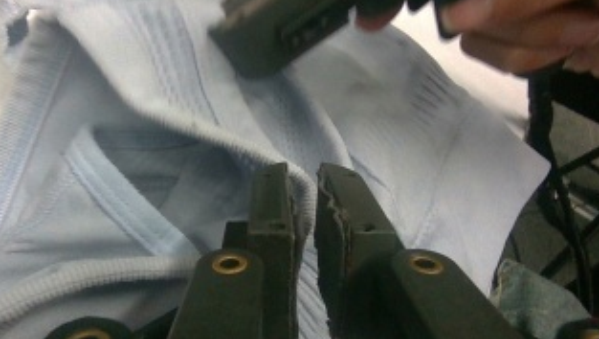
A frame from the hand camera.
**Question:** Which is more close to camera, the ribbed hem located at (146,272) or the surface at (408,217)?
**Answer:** It looks like the ribbed hem located at (146,272) is nearer.

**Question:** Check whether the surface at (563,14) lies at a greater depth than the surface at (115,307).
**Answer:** yep

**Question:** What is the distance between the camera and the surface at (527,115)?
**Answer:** It's roughly 0.299 m from the lens.

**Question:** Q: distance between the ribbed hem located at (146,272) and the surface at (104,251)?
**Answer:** I'd say 0.016 m.

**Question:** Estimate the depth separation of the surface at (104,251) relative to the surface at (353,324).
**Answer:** The gap is 0.035 m.

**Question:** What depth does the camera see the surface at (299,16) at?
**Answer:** Roughly 0.151 m.

